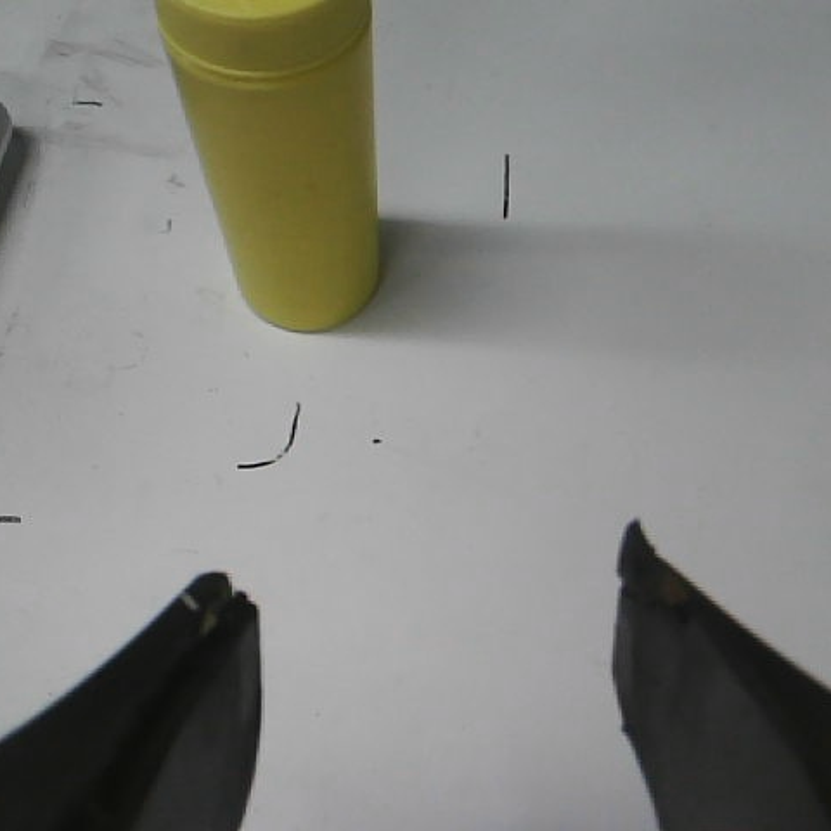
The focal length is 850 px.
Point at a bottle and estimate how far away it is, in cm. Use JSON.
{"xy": [272, 73], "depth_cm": 24.0}
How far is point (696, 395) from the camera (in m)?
0.358
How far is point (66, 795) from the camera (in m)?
0.065
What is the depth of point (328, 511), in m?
0.333
